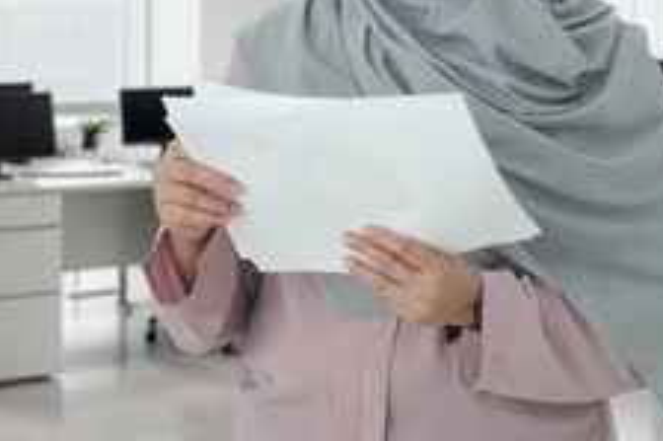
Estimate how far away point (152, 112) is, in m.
7.10
